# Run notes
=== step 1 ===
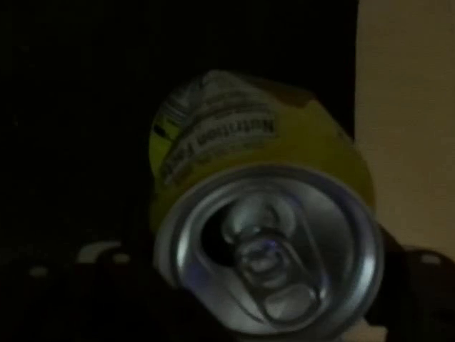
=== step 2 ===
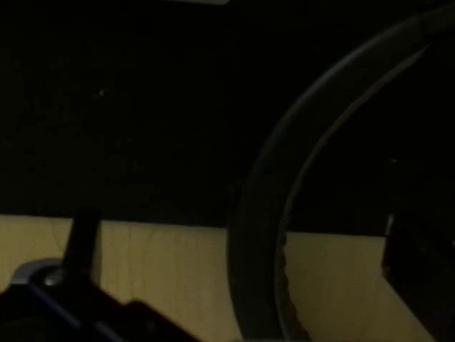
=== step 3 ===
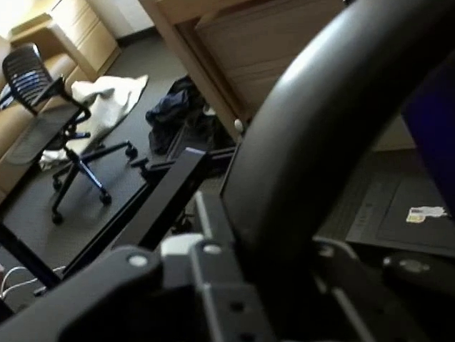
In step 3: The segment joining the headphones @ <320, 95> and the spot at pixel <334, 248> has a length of 4.1 cm.
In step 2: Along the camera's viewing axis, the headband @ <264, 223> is 20.6 cm out.
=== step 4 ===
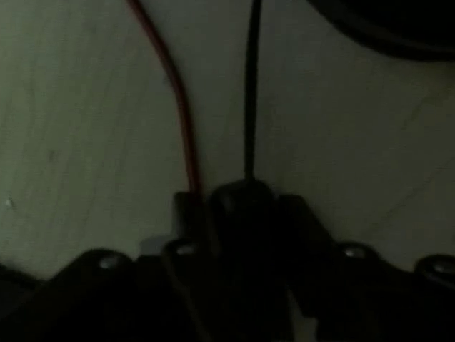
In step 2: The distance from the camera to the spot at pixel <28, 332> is 10.7 cm.
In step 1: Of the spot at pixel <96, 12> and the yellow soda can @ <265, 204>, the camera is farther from the spot at pixel <96, 12>.
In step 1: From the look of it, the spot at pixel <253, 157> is 13.7 cm from the camera.
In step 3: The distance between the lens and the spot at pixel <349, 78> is 11.9 cm.
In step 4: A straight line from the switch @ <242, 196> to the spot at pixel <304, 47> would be 5.1 cm long.
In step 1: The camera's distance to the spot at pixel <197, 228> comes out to 13.9 cm.
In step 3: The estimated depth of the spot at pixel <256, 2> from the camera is 173.4 cm.
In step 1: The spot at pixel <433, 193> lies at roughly 36.4 cm from the camera.
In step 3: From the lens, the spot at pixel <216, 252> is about 12.3 cm away.
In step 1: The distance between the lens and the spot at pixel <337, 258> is 14.2 cm.
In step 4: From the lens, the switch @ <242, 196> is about 16.2 cm away.
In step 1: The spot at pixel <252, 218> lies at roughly 14.1 cm from the camera.
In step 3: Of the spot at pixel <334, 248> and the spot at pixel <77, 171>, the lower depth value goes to the spot at pixel <334, 248>.
